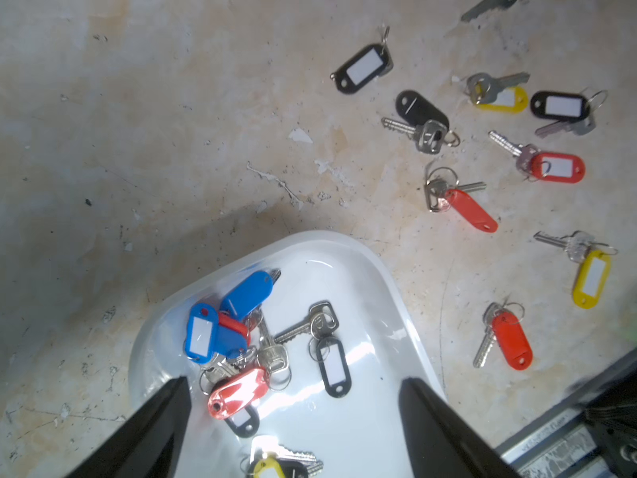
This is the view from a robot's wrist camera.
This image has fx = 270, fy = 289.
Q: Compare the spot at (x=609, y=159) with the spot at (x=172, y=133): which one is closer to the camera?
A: The spot at (x=172, y=133).
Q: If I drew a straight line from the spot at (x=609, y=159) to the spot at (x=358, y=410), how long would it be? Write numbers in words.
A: Thirty centimetres.
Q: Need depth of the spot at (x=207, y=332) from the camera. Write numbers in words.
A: Nineteen centimetres.
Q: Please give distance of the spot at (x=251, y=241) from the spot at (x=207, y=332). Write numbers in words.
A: Seven centimetres.
